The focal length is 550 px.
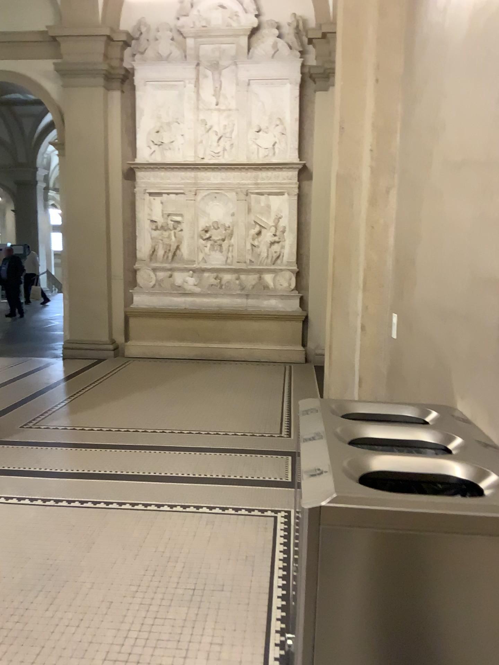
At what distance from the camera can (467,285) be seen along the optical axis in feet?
6.28

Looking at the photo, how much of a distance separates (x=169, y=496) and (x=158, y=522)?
12.9 inches

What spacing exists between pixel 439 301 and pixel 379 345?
120 centimetres

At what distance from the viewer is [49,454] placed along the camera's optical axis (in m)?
4.23

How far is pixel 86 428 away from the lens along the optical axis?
4.74 metres

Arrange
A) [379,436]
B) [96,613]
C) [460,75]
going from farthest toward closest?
[96,613]
[460,75]
[379,436]

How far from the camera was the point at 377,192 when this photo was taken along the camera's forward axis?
338cm

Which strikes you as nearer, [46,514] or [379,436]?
[379,436]

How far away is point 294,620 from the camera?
2.16 m

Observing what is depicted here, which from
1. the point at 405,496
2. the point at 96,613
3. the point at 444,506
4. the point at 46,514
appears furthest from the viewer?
the point at 46,514

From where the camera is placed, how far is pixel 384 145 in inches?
131

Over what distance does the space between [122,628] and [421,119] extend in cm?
264

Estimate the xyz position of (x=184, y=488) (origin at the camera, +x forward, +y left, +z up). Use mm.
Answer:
(3664, 437, -1044)

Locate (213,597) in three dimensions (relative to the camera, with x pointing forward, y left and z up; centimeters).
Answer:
(251, 17, -121)

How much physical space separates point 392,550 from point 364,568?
74 millimetres

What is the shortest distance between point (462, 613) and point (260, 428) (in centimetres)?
363

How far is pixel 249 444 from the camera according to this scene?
4480 mm

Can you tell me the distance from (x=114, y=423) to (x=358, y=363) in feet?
7.73

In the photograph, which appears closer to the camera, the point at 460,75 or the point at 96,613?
the point at 460,75

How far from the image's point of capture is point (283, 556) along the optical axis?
2807 millimetres

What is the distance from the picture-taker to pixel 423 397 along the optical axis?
8.25 feet

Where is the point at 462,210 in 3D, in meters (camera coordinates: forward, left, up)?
(1.99, -0.76, 0.43)
